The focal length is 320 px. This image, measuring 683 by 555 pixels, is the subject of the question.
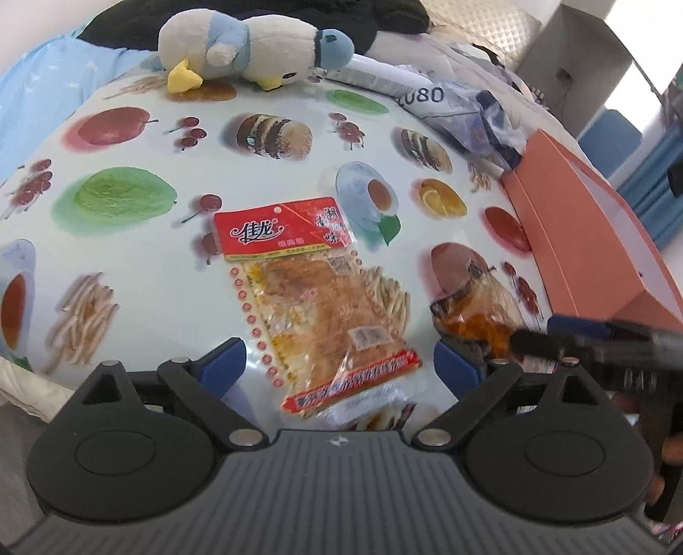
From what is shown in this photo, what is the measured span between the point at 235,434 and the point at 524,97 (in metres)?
1.364

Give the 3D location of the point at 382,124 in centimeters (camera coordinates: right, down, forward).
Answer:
(6.2, -21.0, 43.2)

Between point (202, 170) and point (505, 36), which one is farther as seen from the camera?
point (505, 36)

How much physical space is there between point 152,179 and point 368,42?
560mm

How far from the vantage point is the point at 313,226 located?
0.258 m

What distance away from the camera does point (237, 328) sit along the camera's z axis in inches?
7.13

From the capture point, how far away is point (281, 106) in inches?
14.66

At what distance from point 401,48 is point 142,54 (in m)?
0.526

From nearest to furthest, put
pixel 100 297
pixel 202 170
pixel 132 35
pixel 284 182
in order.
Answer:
pixel 100 297
pixel 202 170
pixel 284 182
pixel 132 35

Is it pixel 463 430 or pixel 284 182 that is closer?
pixel 463 430

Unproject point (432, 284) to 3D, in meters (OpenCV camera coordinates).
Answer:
(0.079, 0.015, 0.265)

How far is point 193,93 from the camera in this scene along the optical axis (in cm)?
33.1

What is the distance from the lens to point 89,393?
6.5 cm

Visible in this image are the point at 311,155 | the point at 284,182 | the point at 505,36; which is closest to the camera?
the point at 284,182

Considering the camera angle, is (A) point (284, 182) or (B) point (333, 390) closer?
(B) point (333, 390)

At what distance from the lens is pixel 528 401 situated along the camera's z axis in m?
0.079

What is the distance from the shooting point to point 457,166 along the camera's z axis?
43.8cm

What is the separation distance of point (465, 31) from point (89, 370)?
6.975ft

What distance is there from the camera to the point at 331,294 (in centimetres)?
22.2

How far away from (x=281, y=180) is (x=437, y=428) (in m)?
0.261

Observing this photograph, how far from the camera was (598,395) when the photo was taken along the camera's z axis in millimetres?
63

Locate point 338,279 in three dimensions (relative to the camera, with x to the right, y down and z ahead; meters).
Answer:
(-0.001, 0.009, 0.233)

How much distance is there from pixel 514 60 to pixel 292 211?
212.2cm
